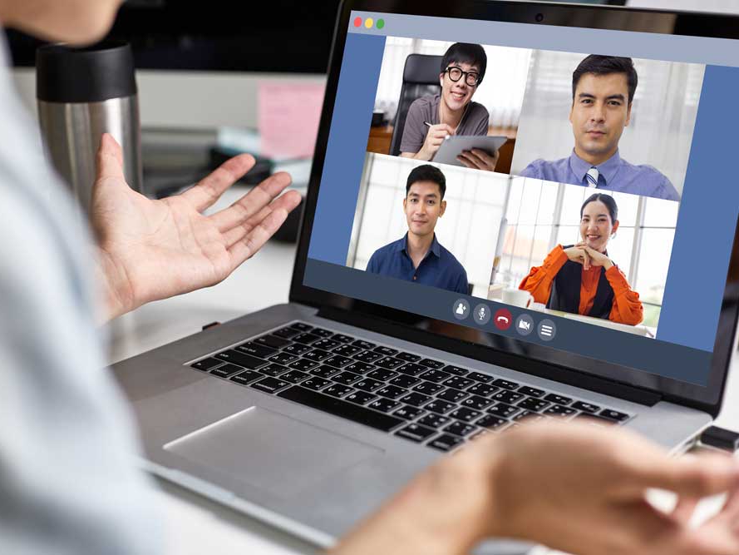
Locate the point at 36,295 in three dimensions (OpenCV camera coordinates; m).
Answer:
(-0.09, 0.01, 0.22)

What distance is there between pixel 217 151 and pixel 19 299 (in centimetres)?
116

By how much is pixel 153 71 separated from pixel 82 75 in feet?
1.98

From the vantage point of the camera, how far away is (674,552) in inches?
14.1

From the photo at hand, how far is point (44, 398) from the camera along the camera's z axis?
0.74 ft

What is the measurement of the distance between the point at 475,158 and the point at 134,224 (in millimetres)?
330

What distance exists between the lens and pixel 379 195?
73 centimetres

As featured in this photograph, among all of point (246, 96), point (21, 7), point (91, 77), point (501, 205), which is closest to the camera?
point (21, 7)

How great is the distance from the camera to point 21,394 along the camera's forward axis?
0.22 m

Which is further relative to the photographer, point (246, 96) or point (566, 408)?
point (246, 96)

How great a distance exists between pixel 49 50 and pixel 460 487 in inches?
29.9

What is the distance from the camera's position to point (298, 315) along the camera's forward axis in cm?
76

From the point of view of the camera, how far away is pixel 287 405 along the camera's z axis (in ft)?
1.89

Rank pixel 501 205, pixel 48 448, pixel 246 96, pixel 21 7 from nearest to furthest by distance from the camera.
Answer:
pixel 48 448 → pixel 21 7 → pixel 501 205 → pixel 246 96

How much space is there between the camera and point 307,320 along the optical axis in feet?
2.44

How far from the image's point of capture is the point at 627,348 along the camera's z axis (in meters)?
0.61

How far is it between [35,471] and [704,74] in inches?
21.8

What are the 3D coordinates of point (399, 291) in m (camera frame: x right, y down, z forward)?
(0.03, 0.01, 0.71)

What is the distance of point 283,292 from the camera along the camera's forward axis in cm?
89

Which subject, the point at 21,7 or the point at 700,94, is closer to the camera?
the point at 21,7

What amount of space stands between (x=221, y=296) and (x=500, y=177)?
0.37 metres

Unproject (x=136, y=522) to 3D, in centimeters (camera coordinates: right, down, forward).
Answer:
(-8, 8, 25)

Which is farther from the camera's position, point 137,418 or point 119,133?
point 119,133
